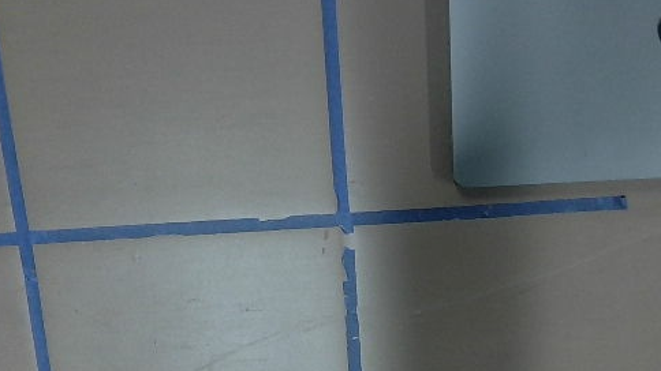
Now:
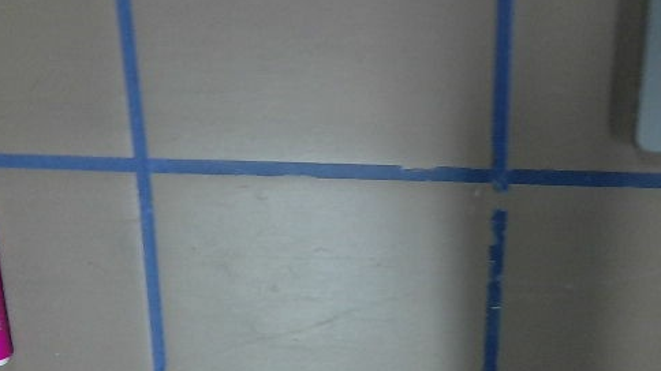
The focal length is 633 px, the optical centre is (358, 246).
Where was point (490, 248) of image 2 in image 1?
[344, 284]
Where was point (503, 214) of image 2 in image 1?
[352, 253]
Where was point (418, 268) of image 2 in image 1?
[283, 308]
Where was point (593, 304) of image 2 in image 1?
[441, 326]
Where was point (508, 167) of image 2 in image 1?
[351, 211]
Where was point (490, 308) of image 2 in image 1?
[351, 339]
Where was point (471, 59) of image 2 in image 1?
[306, 122]
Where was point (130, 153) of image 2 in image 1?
[12, 228]
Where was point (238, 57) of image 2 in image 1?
[103, 136]
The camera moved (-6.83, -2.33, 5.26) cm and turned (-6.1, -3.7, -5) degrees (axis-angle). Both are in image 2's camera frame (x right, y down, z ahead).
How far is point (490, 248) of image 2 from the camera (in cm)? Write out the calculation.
Match in image 1: (344, 284)
Lens distortion: small
Corrected for the turn = (344, 284) rotated by (6.1, 3.7, 5) degrees = (385, 217)
Parallax in x = 385 - 490 = -105 px
Pixels from centre = 385 - 358 = 27 px
Depth = (focal length * move right - pixels from centre * move ahead) / parallax = (633 * (-6.83) - 27 * 5.26) / (-105) = (-4323.39 - 142.02) / (-105) = -4465.41 / (-105) = 42.5 cm
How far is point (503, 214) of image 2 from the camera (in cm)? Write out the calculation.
Match in image 1: (352, 253)
Lens distortion: small
Corrected for the turn = (352, 253) rotated by (6.1, 3.7, 5) degrees = (395, 187)
Parallax in x = 395 - 503 = -108 px
Pixels from centre = 395 - 358 = 37 px
Depth = (focal length * move right - pixels from centre * move ahead) / parallax = (633 * (-6.83) - 37 * 5.26) / (-108) = (-4323.39 - 194.62) / (-108) = -4518.01 / (-108) = 41.8 cm
